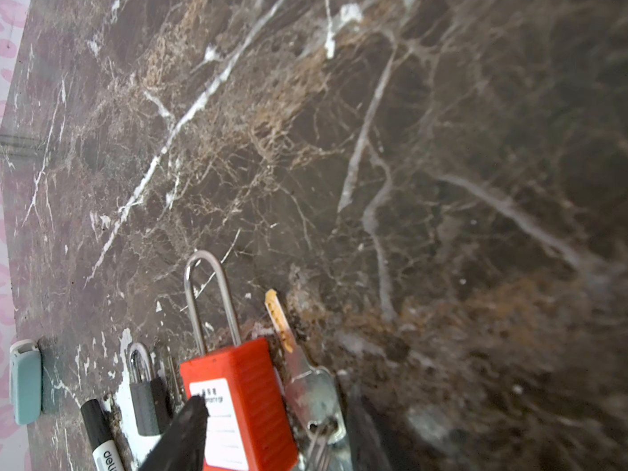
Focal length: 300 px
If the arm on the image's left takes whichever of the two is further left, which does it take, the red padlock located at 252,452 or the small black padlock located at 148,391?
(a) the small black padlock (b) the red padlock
a
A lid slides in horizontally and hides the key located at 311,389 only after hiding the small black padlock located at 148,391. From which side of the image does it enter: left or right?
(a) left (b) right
a
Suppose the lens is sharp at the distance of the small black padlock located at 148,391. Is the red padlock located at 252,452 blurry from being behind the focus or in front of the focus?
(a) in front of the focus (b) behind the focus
a
